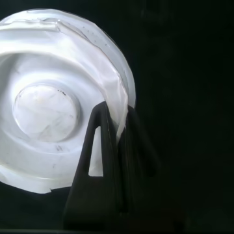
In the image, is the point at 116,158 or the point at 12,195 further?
the point at 12,195

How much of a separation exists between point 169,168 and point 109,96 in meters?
0.11

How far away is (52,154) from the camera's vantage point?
135mm

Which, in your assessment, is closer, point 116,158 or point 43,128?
point 116,158

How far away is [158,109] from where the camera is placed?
163 mm

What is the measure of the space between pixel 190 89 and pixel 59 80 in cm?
9.3

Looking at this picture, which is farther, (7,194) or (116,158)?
(7,194)

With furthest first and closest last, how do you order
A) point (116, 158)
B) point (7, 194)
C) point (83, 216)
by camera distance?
point (7, 194), point (116, 158), point (83, 216)

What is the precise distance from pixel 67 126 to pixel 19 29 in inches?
2.32

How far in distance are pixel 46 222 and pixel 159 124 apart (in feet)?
0.52

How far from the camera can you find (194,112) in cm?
16.4

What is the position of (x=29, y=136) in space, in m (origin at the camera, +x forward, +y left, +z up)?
(0.130, 0.056, -0.012)

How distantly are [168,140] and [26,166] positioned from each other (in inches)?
4.29

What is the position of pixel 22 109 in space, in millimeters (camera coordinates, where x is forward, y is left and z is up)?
(124, 58, 5)

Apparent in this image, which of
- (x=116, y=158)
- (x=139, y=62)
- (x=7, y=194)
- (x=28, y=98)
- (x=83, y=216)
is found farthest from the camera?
(x=7, y=194)

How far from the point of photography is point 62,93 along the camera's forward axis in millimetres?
120

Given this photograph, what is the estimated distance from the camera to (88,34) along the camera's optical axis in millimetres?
108

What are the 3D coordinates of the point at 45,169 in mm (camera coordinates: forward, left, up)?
(130, 45, -34)

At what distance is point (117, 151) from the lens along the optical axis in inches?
3.38

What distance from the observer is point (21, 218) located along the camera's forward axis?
0.709 ft

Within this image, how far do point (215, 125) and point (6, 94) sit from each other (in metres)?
0.15

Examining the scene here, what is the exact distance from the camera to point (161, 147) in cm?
17.7

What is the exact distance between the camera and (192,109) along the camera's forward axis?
0.536 ft
